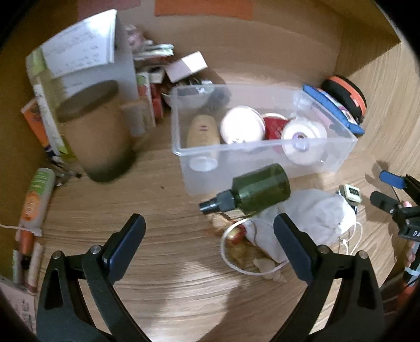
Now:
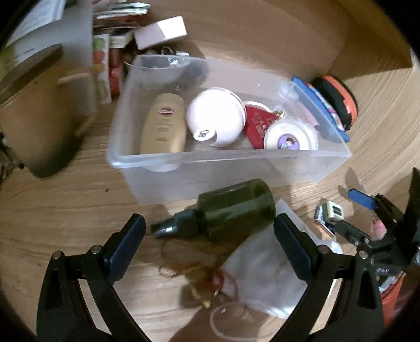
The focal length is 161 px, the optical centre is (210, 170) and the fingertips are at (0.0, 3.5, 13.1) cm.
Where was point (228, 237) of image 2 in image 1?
[257, 207]
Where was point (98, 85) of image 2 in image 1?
[144, 112]
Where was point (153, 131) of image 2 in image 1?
[196, 142]
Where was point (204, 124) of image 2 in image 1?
[234, 134]
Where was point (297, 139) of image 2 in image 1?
[305, 135]
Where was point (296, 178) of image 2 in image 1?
[313, 169]
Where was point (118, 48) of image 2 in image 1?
[156, 82]
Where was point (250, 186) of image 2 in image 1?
[271, 168]
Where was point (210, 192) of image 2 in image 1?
[241, 175]
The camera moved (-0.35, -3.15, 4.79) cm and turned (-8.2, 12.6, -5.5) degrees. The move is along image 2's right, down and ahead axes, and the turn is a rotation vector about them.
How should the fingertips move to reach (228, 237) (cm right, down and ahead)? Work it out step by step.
Match in image 1: (257, 207)
Lens distortion: small
Without the rotation = (257, 207) rotated by (8.2, -12.6, 5.5) degrees = (217, 185)
Shift in y = 185 - 237 = -52 px
Pixels from centre = 185 - 170 = 15 px
Depth = (focal length * move down - pixels from centre * move ahead) / shift = (161 * (-3.15) - 15 * 4.79) / (-52) = (-507.15 - 71.85) / (-52) = -579 / (-52) = 11.1 cm
Right of the camera ~ 1.4 cm
Down from the camera ~ 4.9 cm
From the fingertips = (right, down, depth) - fingertips = (1.4, 4.9, 11.1) - (0.0, 3.5, 13.1) = (1.4, 1.4, -2.0) cm
Between the fingers? yes
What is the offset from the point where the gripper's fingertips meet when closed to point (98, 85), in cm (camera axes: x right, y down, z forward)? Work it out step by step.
Match in image 1: (144, 112)
Lens distortion: too large to triangulate
Depth ~ 14.9 cm
Right of the camera ~ -14.3 cm
Down from the camera ~ -10.9 cm
From the fingertips = (right, down, depth) - fingertips = (-14.3, -10.9, 14.9) - (0.0, 3.5, 13.1) = (-14.3, -14.4, 1.8) cm
Between the fingers? no
